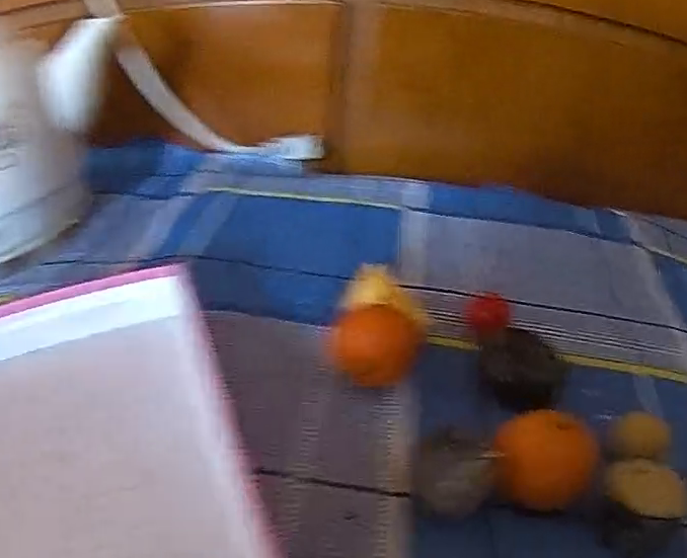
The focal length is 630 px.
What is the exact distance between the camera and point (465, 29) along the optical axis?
18.53 inches

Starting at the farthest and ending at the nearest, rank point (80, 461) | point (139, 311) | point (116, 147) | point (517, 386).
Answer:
point (116, 147) > point (139, 311) > point (517, 386) > point (80, 461)

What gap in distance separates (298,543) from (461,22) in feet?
1.355

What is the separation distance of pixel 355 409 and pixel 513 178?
0.327 m

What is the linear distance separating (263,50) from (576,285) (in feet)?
1.012

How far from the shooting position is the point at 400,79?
498 mm

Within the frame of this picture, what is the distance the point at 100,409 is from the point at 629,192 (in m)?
0.464

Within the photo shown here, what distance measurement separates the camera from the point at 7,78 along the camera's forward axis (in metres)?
0.339

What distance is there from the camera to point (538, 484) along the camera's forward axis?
0.719 feet

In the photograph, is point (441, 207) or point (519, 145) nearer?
point (441, 207)

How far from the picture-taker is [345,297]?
0.352m

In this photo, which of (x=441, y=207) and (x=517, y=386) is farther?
(x=441, y=207)

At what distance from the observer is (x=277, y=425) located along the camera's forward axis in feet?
0.863

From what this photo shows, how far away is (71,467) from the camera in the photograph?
0.766ft

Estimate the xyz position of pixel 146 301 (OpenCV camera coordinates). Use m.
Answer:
(-0.101, 0.007, 0.311)

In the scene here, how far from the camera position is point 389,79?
1.638ft

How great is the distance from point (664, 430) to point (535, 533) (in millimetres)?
86

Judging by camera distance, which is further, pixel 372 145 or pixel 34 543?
pixel 372 145

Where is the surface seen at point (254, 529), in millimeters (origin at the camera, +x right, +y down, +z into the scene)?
(-29, 76, 182)

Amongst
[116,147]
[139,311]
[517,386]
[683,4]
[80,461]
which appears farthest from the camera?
[116,147]

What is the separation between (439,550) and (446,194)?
1.065 ft

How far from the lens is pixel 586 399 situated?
29.5 centimetres

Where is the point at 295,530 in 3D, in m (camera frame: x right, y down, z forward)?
(-0.019, 0.091, 0.216)
